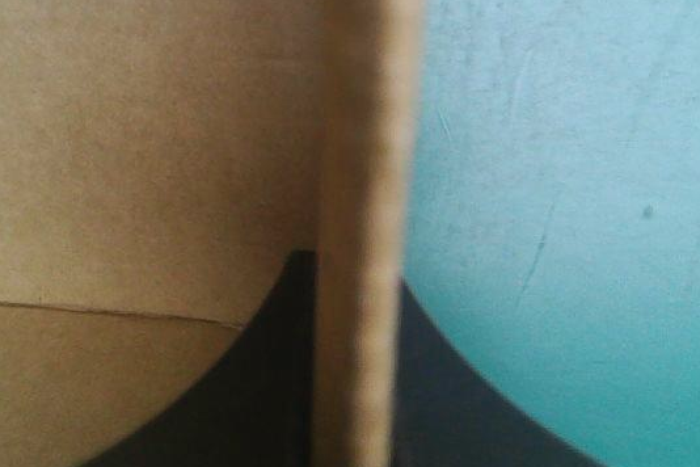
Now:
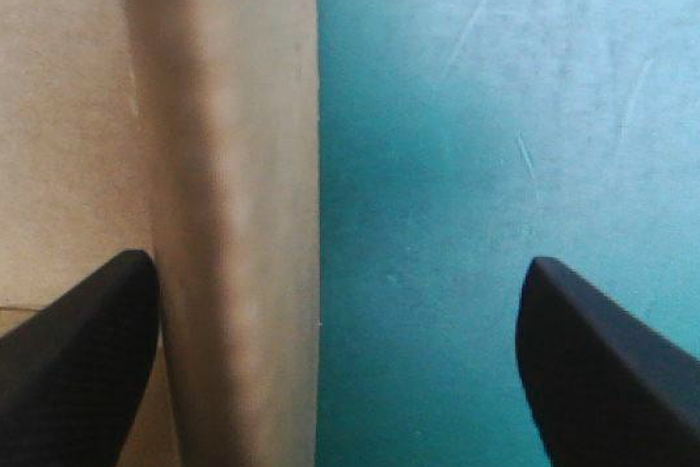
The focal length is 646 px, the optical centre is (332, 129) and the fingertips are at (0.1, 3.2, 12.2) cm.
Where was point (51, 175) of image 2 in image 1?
[91, 171]
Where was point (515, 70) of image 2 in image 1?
[434, 59]
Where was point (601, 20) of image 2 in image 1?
[493, 22]
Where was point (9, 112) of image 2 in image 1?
[53, 106]
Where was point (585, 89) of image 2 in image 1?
[484, 73]
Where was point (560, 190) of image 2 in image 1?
[470, 150]
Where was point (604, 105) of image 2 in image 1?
[499, 84]
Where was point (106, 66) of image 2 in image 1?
[155, 60]
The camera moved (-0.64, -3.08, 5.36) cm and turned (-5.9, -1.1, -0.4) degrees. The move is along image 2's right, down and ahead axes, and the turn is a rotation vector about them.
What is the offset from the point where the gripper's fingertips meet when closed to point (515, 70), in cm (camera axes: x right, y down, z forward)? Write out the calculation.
Same point in image 1: (434, 59)
Lens distortion: small
Without the rotation = (434, 59) rotated by (5.9, 1.1, 0.4) degrees = (449, -9)
Shift in y = -9 - 70 = -79 px
Pixels from centre = -9 - 129 = -138 px
Depth = (focal length · move down - pixels from centre · move ahead) / shift = (646 · (-3.08) - (-138) · 5.36) / (-79) = (-1989.68 - (-739.68)) / (-79) = -1250 / (-79) = 15.8 cm
Right of the camera = (x - centre x) · depth / focal length = (515 - 332) · 15.8 / 646 = 4.5 cm
Down from the camera = (y - centre y) · depth / focal length = (70 - 129) · 15.8 / 646 = -1.4 cm
Offset = (right, down, depth) - fingertips = (4.5, -1.4, 15.8) - (0.1, 3.2, 12.2) = (4.4, -4.6, 3.6) cm
Is that point where the fingertips would close? no
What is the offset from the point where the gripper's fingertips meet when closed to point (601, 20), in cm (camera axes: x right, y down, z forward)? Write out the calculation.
Same point in image 1: (493, 22)
Lens distortion: small
Without the rotation = (493, 22) rotated by (5.9, 1.1, 0.4) degrees = (511, -47)
Shift in x = 511 - 601 = -90 px
Pixels from centre = 511 - 332 = 179 px
Depth = (focal length · move right - pixels from centre · move ahead) / shift = (646 · (-0.64) - 179 · 5.36) / (-90) = (-413.44 - 959.44) / (-90) = -1372.88 / (-90) = 15.3 cm
Right of the camera = (x - centre x) · depth / focal length = (601 - 332) · 15.3 / 646 = 6.4 cm
Down from the camera = (y - centre y) · depth / focal length = (20 - 129) · 15.3 / 646 = -2.6 cm
Offset = (right, down, depth) - fingertips = (6.4, -2.6, 15.3) - (0.1, 3.2, 12.2) = (6.3, -5.8, 3.1) cm
Is that point where the fingertips would close? no
